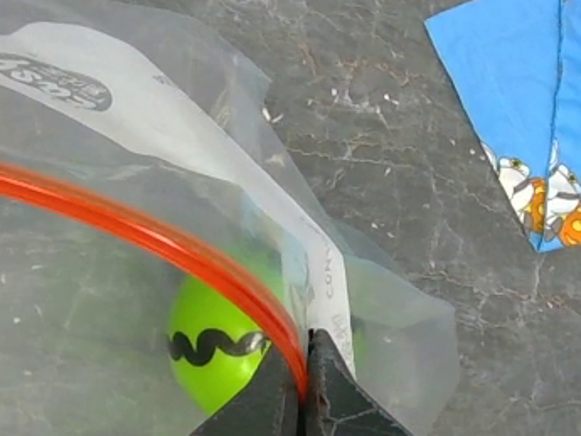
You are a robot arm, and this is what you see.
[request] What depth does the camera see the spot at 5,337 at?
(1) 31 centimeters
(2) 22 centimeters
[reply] (1) 31 centimeters
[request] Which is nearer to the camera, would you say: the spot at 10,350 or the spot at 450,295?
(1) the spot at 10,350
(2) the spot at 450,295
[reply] (1) the spot at 10,350
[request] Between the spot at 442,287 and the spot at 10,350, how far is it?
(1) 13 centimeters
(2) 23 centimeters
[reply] (2) 23 centimeters
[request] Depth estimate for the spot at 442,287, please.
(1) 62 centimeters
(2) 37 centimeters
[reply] (2) 37 centimeters
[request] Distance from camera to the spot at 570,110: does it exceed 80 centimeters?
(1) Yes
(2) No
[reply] (2) No
